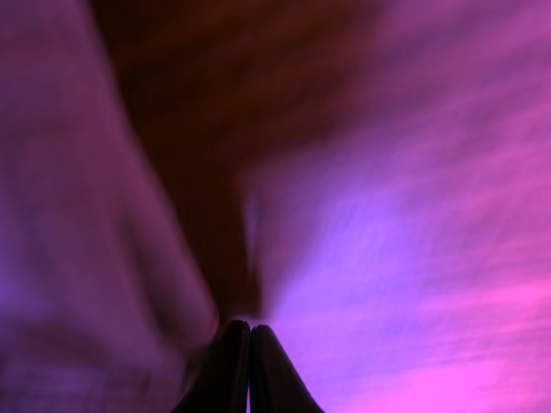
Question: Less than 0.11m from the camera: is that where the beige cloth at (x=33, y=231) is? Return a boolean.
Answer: true

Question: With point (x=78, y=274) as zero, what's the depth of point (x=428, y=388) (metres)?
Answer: It's 0.030m deeper.

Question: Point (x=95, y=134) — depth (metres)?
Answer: I'd say 0.073m.

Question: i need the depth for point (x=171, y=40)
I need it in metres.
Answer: I'd say 0.066m.

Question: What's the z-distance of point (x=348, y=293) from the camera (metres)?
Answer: The camera is 0.098m from point (x=348, y=293).

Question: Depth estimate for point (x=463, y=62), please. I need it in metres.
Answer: Maybe 0.069m.

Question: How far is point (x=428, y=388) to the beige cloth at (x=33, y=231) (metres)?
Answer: Looks like 0.121m.

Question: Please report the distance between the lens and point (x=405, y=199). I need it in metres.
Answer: Somewhere near 0.083m.

